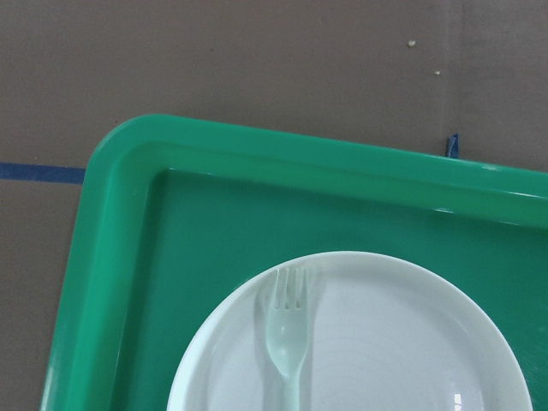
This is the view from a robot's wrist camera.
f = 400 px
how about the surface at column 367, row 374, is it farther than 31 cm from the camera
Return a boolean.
false
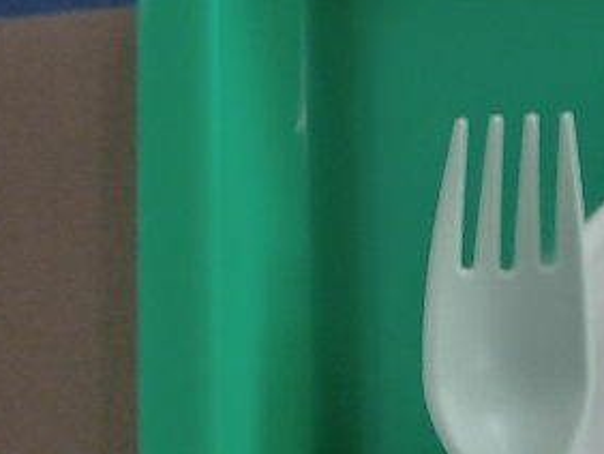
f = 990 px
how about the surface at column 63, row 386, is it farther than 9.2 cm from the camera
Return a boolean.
true
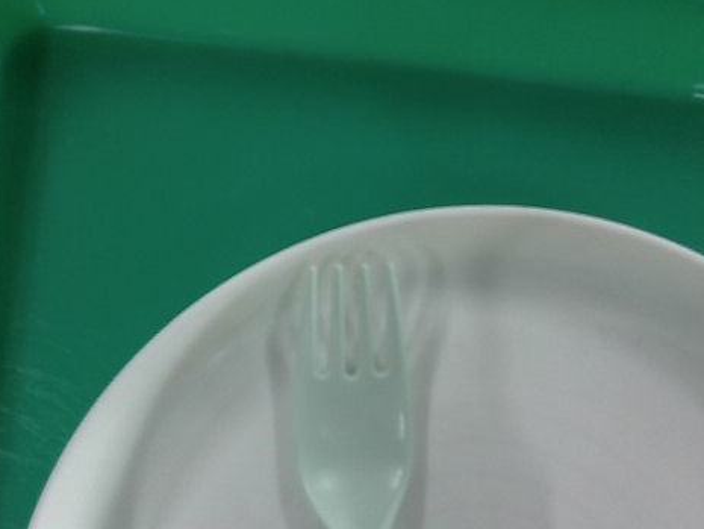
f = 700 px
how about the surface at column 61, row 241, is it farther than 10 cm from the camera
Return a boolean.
true
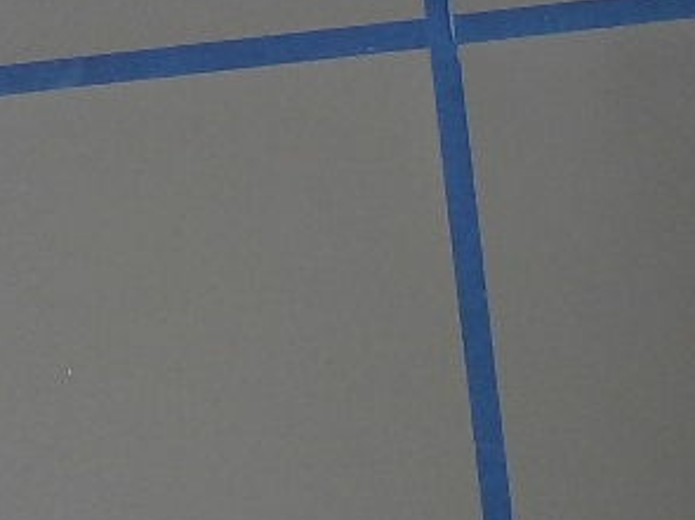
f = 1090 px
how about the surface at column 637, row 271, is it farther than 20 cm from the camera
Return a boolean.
true
